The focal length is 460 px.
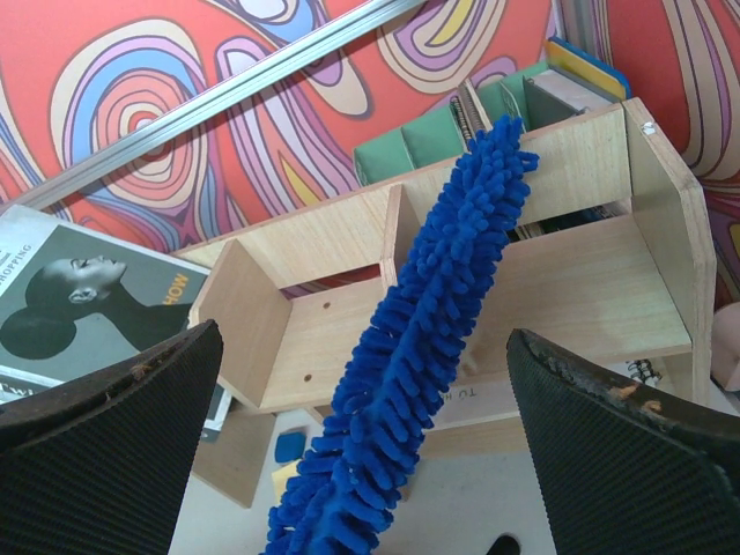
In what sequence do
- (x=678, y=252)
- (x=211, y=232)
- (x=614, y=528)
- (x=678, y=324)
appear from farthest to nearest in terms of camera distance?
1. (x=211, y=232)
2. (x=678, y=324)
3. (x=678, y=252)
4. (x=614, y=528)

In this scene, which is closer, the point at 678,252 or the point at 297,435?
the point at 678,252

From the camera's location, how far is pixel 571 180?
15.01 inches

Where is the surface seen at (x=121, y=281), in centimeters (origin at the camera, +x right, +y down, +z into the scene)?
(-25.0, -0.1, 46.1)

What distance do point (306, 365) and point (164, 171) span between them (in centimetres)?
46.3

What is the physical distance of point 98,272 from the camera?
17.97 inches

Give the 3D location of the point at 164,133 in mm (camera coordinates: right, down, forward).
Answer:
(-285, -209, 637)

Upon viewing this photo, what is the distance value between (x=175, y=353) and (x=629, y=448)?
10.2 centimetres

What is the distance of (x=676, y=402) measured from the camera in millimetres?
87

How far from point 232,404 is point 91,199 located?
506 mm

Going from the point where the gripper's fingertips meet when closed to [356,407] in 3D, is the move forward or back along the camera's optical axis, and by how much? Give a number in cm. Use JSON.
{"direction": "forward", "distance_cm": 11.4}

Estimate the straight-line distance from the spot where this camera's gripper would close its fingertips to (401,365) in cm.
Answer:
12.2

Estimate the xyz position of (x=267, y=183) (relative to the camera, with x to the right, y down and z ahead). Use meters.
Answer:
(-0.170, -0.167, 0.769)

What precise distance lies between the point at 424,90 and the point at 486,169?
424 mm

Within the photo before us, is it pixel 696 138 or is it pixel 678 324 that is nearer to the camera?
pixel 678 324

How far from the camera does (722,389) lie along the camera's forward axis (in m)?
0.510

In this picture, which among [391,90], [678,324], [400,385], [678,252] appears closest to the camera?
[400,385]

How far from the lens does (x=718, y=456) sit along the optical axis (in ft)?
0.201

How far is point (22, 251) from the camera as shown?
1.439ft

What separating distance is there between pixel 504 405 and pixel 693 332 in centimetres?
19.9

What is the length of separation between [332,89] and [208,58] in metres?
0.177

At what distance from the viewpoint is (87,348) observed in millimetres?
411

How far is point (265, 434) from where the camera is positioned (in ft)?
2.437

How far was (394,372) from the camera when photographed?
265mm

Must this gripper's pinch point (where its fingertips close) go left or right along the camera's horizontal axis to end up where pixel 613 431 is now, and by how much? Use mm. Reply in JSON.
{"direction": "right", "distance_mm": 48}

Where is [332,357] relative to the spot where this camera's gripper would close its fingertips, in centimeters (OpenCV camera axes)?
(-3.4, 5.7, 30.2)

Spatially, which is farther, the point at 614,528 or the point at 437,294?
the point at 437,294
